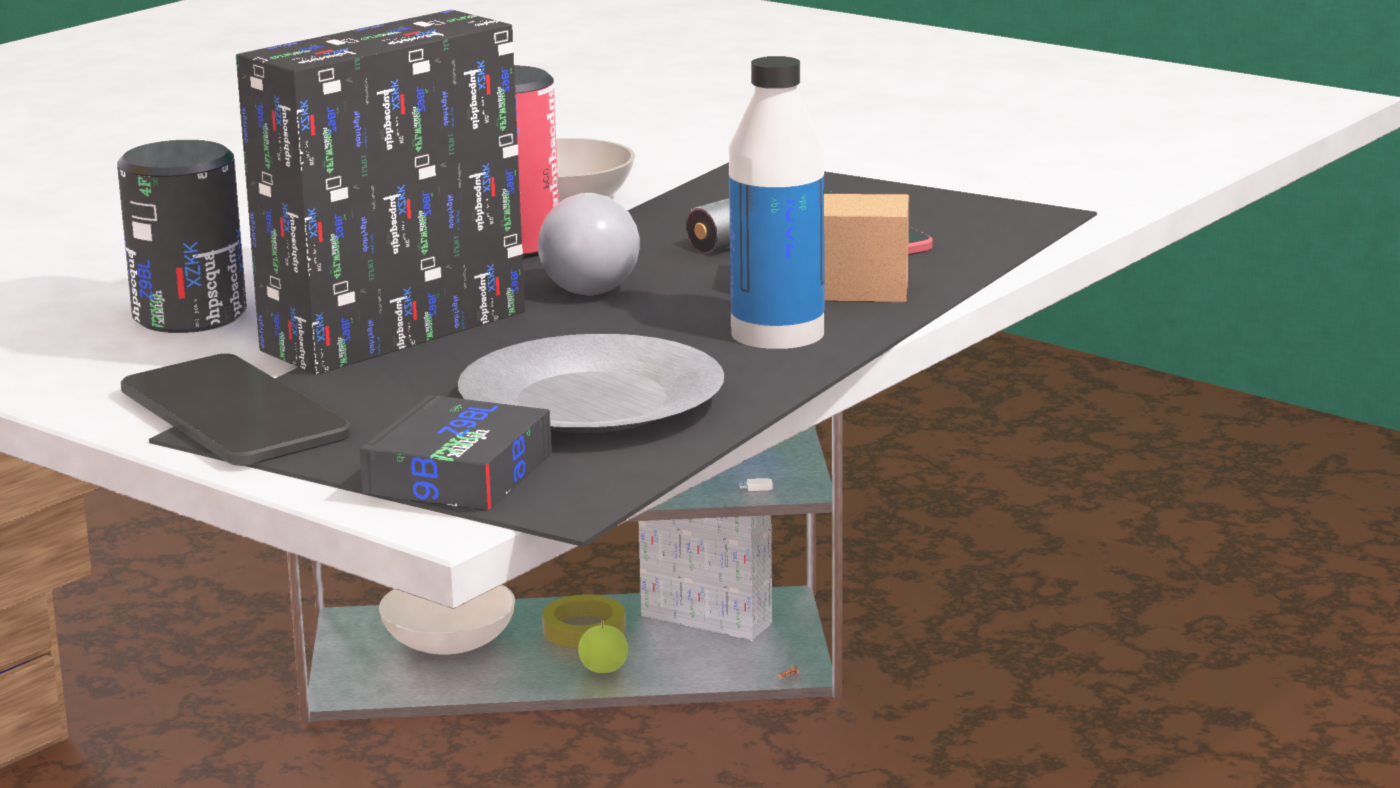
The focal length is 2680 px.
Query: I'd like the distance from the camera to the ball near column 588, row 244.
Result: 173 cm
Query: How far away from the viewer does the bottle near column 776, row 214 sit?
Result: 163 cm
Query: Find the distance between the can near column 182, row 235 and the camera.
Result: 169 cm
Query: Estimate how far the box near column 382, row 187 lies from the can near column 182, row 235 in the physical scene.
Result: 15 cm
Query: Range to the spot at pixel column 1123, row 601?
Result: 348 cm
